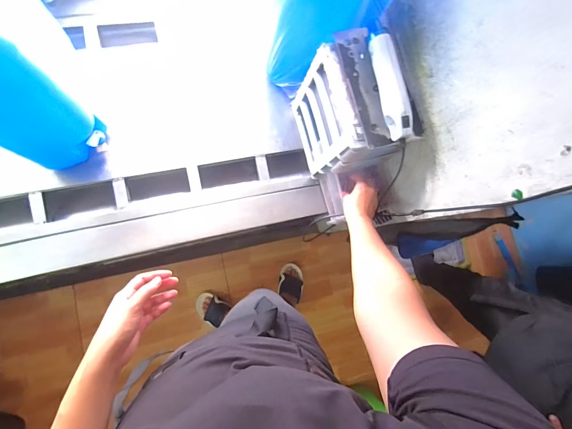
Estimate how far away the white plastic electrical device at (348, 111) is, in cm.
66.4
